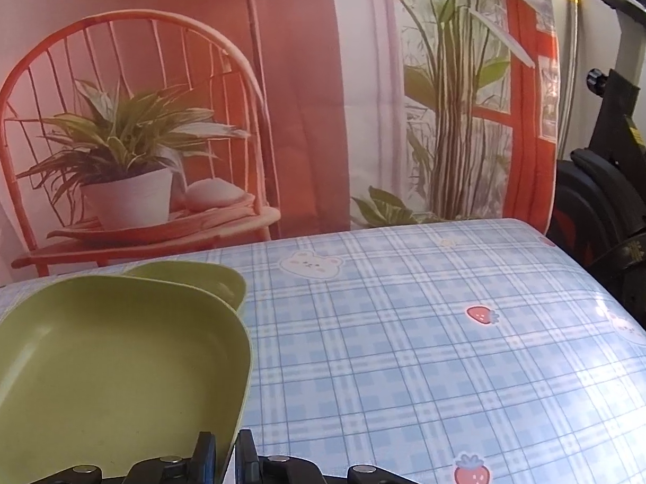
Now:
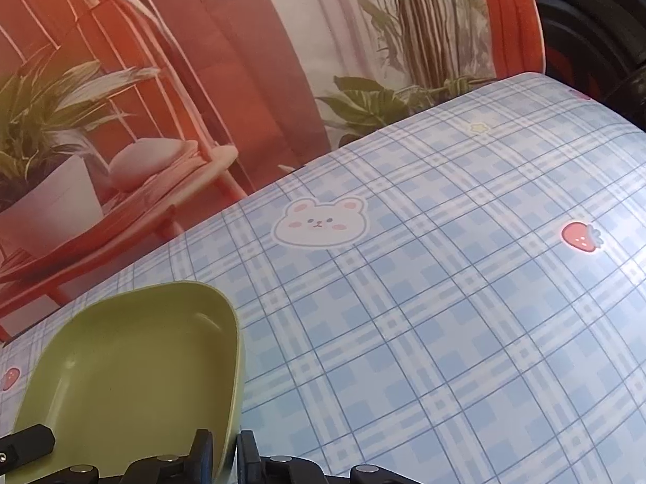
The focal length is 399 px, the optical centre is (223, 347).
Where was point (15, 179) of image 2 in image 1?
[120, 165]
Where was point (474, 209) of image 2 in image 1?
[412, 282]
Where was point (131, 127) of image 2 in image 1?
[214, 167]
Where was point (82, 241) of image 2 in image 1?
[144, 232]
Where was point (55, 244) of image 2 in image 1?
[123, 226]
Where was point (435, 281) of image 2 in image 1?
[365, 310]
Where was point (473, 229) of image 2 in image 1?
[406, 293]
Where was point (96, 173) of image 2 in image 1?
[176, 188]
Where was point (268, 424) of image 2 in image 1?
hidden
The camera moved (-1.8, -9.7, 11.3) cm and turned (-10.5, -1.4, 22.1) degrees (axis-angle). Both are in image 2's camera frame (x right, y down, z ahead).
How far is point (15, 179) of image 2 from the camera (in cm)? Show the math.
Same point in image 1: (120, 165)
Lens distortion: too large to triangulate
Depth ≈ 36.1 cm
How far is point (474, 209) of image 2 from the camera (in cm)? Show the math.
Same point in image 1: (412, 282)
Lens distortion: too large to triangulate
Depth ≈ 19.9 cm
